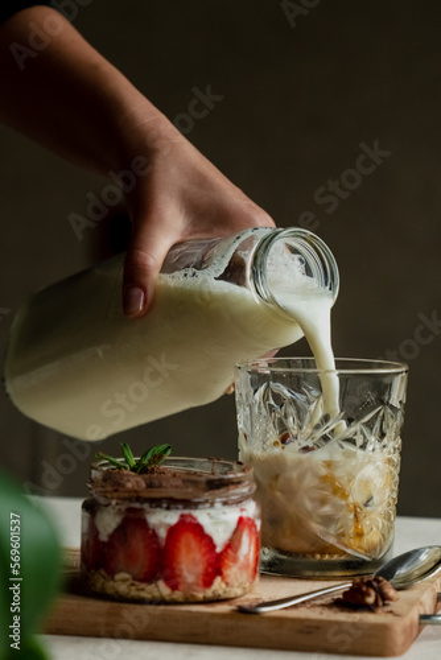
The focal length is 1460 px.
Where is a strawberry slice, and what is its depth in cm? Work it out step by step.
Location: (189, 556)
Edges: (186, 514), (192, 590)
Span in the image = sqrt((192 - 186)^2 + (590 - 514)^2) = 76 px
Actual span: about 3.4 cm
Depth = focal length * actual span / span in the image = 1460 * 3.4 / 76 = 65.3 cm
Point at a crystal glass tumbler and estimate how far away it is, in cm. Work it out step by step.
Location: (322, 461)
Edges: (309, 358), (330, 574)
Span in the image = sqrt((330 - 309)^2 + (574 - 358)^2) = 217 px
Actual span: about 11.0 cm
Depth = focal length * actual span / span in the image = 1460 * 11.0 / 217 = 74.0 cm
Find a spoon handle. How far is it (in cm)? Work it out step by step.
Location: (291, 599)
Edges: (240, 611), (350, 585)
Span in the image = sqrt((350 - 240)^2 + (611 - 585)^2) = 113 px
Actual span: about 4.9 cm
Depth = focal length * actual span / span in the image = 1460 * 4.9 / 113 = 63.3 cm
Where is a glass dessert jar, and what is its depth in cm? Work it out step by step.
Location: (172, 531)
Edges: (82, 537), (259, 524)
Span in the image = sqrt((259 - 82)^2 + (537 - 524)^2) = 177 px
Actual span: about 8.0 cm
Depth = focal length * actual span / span in the image = 1460 * 8.0 / 177 = 66.0 cm
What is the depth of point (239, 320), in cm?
75.1
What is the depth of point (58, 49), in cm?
92.5
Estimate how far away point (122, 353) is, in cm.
80.0
